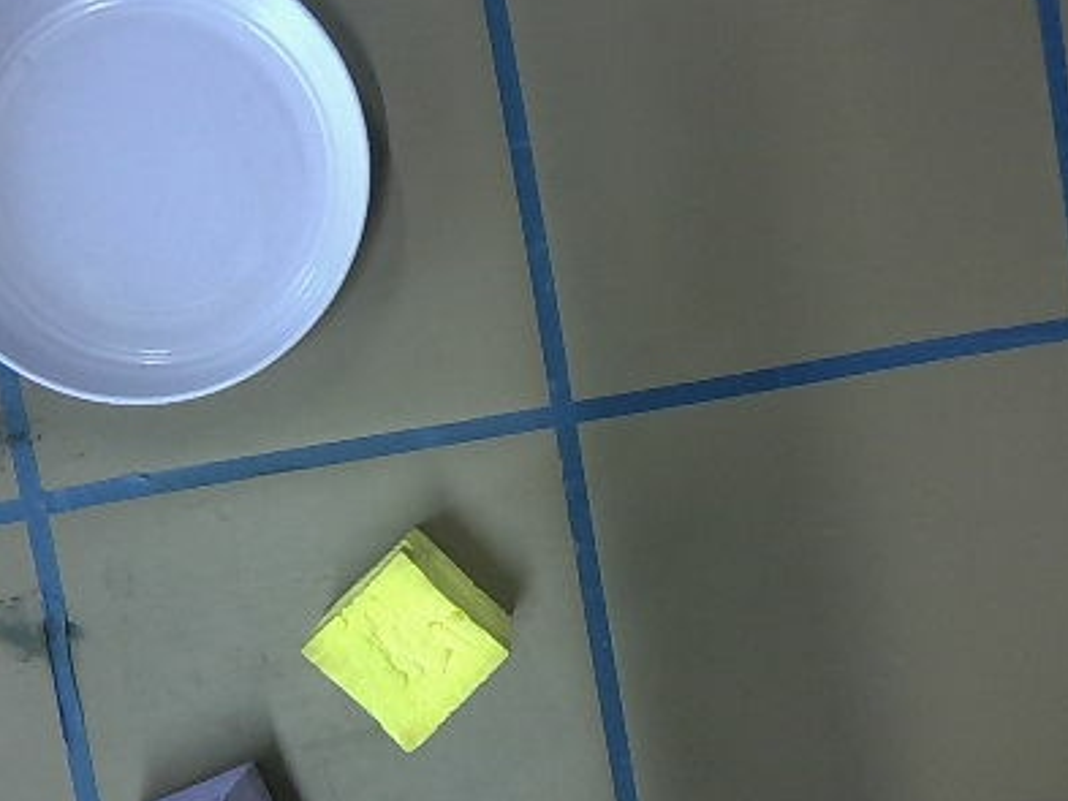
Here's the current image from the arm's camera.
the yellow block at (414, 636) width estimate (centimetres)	6.6
